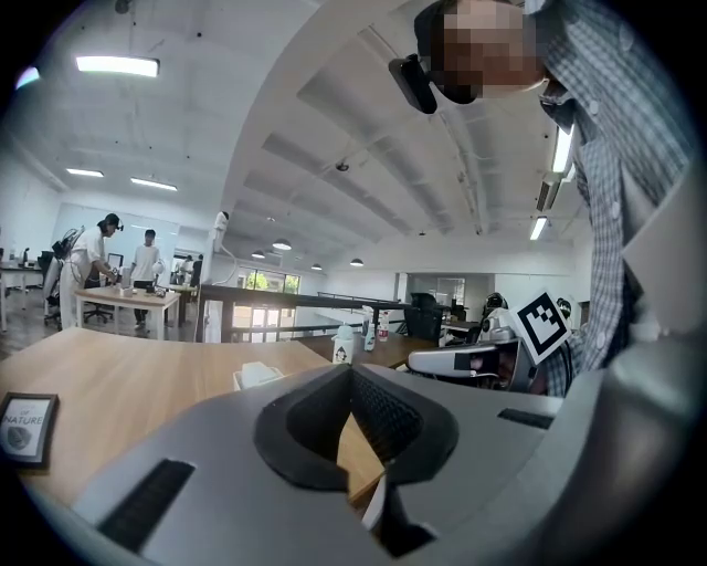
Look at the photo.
* **depth reading for pixel (x=382, y=342):** 1.18 m
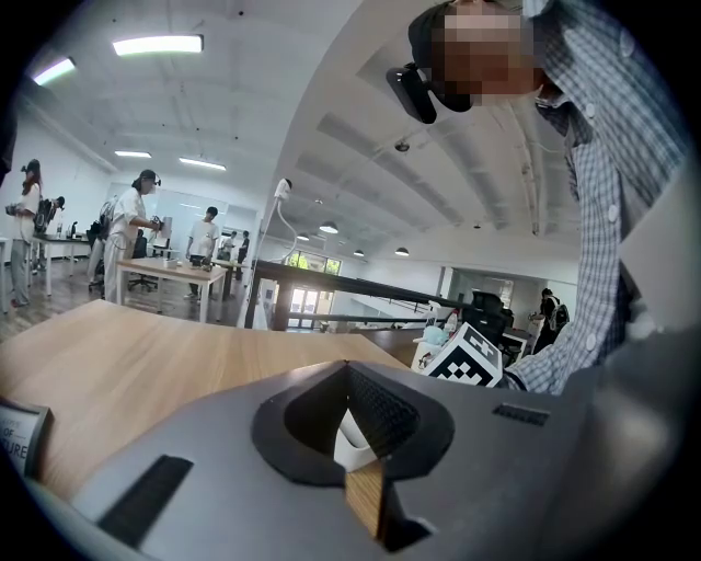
* **depth reading for pixel (x=259, y=142):** 2.76 m
